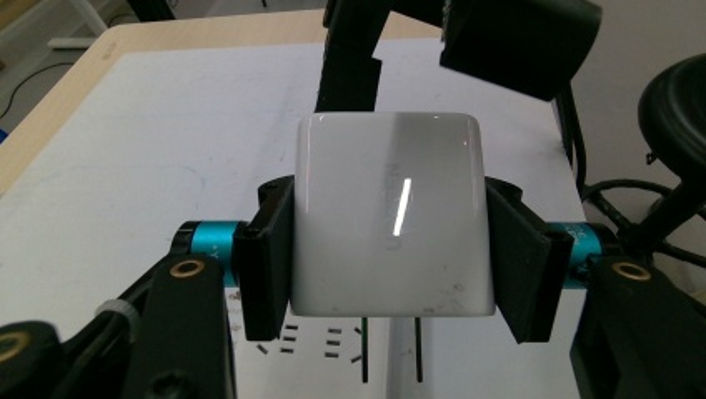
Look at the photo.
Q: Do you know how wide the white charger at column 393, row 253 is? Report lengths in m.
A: around 0.041 m
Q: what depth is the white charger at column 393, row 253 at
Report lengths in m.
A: around 0.075 m
